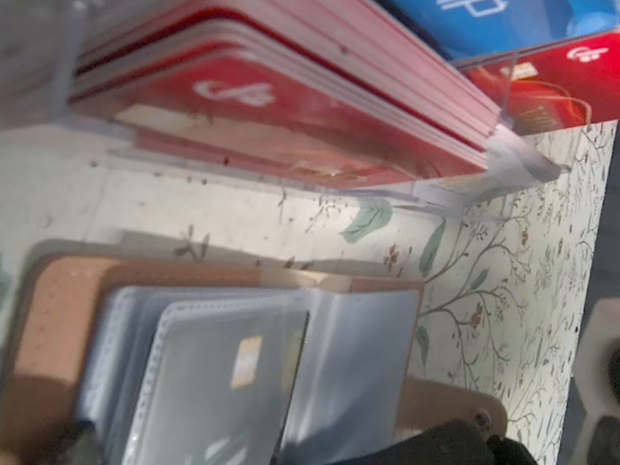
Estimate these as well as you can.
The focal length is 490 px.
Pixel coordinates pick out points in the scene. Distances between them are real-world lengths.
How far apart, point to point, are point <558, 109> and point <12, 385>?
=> 0.173 m
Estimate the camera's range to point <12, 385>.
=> 0.097 m
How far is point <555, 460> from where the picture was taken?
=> 0.617 m
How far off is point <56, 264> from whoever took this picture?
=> 0.098 m
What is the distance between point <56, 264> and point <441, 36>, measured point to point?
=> 0.093 m
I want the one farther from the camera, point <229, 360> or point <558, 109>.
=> point <558, 109>
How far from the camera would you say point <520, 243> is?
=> 0.352 m
